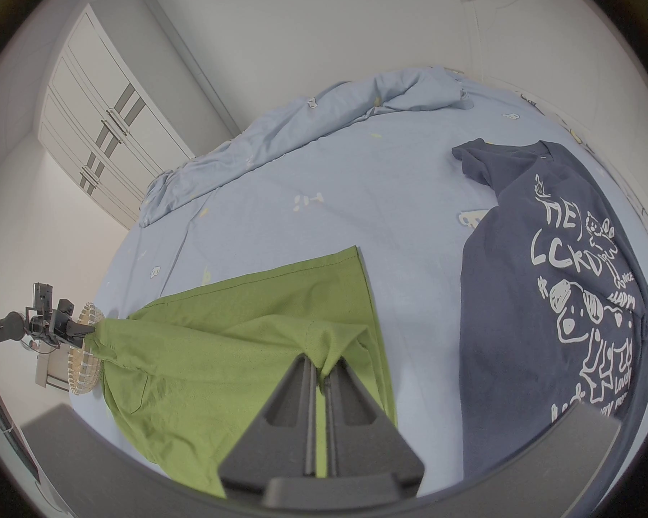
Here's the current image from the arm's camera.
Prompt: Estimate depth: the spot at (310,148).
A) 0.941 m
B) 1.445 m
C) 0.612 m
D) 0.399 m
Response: D) 0.399 m

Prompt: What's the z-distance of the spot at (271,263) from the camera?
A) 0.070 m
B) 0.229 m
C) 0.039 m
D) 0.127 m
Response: B) 0.229 m

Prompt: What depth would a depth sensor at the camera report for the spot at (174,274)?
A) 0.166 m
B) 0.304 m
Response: B) 0.304 m

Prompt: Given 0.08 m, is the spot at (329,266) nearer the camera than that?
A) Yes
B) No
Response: B) No

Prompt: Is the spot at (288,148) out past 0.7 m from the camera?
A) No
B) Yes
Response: A) No

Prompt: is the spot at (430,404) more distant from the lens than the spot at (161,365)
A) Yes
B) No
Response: B) No

